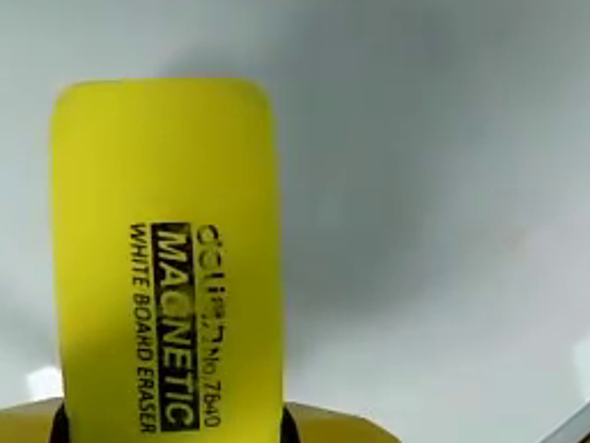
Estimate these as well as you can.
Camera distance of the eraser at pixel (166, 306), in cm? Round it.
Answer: 9 centimetres
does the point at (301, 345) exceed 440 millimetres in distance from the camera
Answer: no
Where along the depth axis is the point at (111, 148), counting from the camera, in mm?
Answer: 89 millimetres
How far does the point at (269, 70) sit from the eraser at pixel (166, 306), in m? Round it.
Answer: 0.12 metres
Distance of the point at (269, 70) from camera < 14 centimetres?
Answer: no
